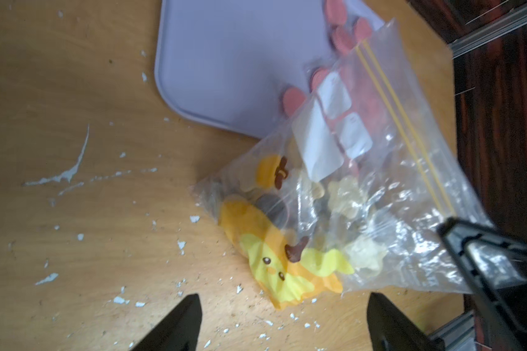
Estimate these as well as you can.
Quick sanity check: is the ziploc bag at (331, 204) closer than 100 mm to the end effector tips? Yes.
Give the lateral move that would center the gripper on the lilac tray at (236, 49). Use mm. Positive means right. -50
How far must you still advance to be level with the lilac tray at (236, 49) in mm? 219
